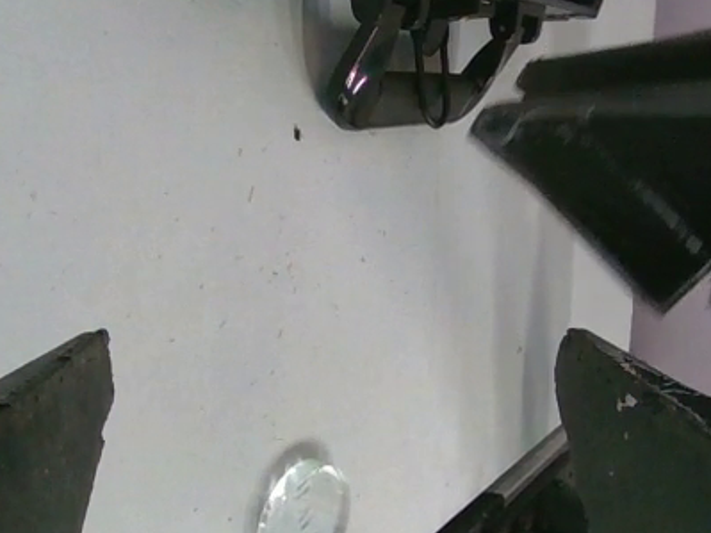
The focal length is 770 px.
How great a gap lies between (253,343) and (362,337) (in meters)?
0.08

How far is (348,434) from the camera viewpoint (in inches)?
14.88

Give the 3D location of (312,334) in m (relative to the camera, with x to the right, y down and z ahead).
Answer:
(-0.019, 0.030, 0.343)

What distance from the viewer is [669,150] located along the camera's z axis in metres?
0.21

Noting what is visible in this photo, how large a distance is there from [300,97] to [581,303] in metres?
0.42

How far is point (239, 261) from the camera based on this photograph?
0.30m

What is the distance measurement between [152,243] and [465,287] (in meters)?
0.25

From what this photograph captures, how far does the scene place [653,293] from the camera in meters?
0.23

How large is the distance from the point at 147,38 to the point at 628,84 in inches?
6.09

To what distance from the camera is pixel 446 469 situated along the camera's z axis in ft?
1.57

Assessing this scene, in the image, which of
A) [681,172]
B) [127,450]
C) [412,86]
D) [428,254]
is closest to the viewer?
[681,172]

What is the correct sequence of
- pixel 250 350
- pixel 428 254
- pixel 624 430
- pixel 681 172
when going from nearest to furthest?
pixel 624 430, pixel 681 172, pixel 250 350, pixel 428 254

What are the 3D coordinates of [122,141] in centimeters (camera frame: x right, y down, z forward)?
(-7.5, -4.0, 24.4)

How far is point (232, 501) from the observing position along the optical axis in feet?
1.02

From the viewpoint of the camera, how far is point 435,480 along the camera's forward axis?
1.531 feet

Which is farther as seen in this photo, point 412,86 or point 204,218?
point 412,86

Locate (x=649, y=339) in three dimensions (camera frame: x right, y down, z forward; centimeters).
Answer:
(32.1, 8.0, 84.7)

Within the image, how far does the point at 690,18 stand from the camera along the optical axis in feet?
2.52

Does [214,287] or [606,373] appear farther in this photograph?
[214,287]

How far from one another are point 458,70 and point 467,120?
2.06 inches

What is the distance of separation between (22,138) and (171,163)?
58mm

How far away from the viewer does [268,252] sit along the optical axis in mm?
311

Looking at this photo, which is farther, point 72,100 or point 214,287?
point 214,287
